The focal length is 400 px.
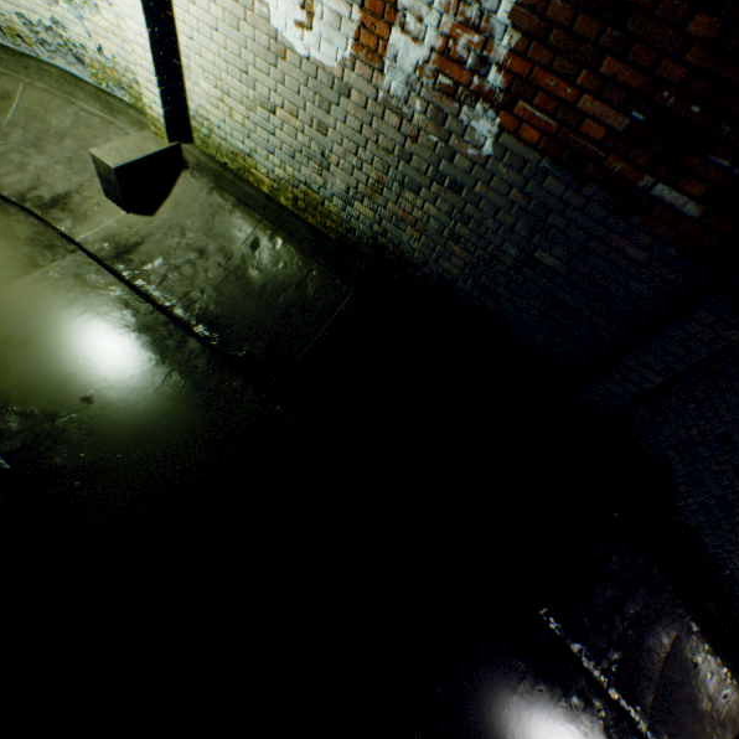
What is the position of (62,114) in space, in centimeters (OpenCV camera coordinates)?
(-349, -291, 453)

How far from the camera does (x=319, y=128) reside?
3.30 meters

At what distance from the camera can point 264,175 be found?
4020 mm

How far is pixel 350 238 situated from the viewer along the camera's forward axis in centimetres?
392

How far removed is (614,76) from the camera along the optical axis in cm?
203

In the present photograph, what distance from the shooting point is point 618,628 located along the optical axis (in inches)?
159

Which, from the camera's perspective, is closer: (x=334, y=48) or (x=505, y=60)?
(x=505, y=60)

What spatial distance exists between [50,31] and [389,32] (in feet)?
13.5

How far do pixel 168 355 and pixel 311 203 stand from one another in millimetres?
2007

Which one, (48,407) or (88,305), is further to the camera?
(88,305)

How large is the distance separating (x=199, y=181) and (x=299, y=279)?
1.63 meters

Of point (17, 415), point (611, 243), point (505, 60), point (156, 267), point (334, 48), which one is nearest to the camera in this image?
point (505, 60)

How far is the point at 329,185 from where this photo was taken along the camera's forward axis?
143 inches

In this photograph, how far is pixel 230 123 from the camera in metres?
3.83

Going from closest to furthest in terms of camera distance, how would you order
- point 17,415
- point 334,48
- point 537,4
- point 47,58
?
point 537,4, point 334,48, point 17,415, point 47,58

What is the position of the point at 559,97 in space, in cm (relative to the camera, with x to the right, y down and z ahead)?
(109, -156, 223)

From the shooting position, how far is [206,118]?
3963 mm

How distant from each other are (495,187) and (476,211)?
23 cm

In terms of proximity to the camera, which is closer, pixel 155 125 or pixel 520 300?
pixel 520 300

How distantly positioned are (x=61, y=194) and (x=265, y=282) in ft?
7.94

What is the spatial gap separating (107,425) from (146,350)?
0.77 m

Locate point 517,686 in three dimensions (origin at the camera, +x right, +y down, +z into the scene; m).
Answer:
(1.24, 2.64, 3.33)

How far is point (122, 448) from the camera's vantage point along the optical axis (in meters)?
3.24
